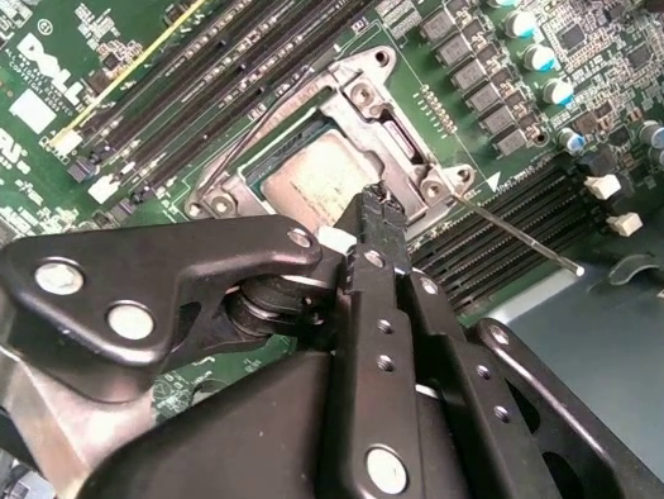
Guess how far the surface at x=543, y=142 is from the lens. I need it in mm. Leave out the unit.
194
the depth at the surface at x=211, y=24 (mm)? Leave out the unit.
173
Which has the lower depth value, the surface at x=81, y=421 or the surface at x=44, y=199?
surface at x=81, y=421
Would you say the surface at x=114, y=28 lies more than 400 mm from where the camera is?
no
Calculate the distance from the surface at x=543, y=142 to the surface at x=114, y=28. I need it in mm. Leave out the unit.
165
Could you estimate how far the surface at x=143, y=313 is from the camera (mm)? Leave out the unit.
72
